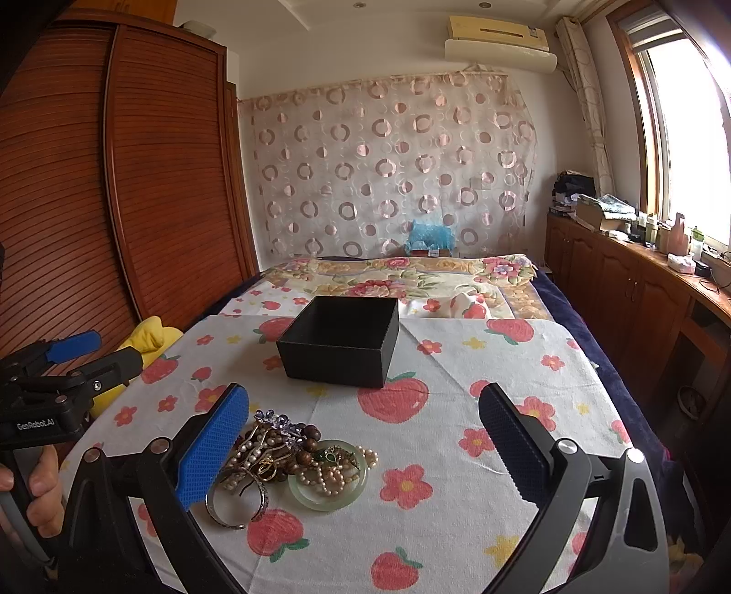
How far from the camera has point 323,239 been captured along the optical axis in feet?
7.351

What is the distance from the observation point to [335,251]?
2277mm

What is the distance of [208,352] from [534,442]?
461 millimetres

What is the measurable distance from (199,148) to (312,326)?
3.766 feet

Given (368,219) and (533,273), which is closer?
(533,273)

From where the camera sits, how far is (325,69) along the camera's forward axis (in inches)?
63.33

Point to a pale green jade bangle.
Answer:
(327, 491)

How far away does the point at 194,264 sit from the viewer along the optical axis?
1.040 m

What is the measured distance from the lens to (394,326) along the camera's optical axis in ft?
1.202

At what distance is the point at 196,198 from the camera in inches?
39.86

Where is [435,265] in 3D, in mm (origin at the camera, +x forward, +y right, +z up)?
(1403, 364, 217)

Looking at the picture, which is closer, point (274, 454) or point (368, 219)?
point (274, 454)

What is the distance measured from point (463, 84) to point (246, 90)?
1.778 metres

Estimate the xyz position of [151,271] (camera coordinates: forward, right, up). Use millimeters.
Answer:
(806, -772, 133)

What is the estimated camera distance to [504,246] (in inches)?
76.91

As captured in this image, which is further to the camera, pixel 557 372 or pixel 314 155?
pixel 314 155

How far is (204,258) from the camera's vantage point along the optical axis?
3.636 feet

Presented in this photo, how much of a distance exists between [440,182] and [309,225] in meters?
1.092
